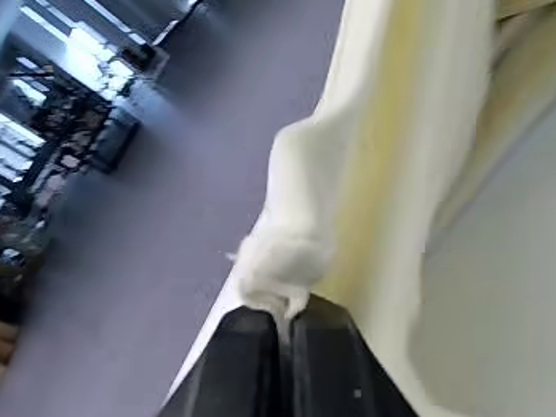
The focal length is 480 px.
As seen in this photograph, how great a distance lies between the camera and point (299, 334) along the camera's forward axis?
0.232ft

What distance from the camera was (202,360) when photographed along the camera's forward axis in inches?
2.66

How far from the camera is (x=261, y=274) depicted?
8.3 centimetres

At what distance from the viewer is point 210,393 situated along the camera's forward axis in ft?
0.203

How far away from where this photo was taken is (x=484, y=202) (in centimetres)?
25.7

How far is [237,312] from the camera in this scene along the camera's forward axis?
0.255 feet

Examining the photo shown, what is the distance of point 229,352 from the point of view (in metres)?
0.068

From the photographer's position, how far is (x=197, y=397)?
62 millimetres
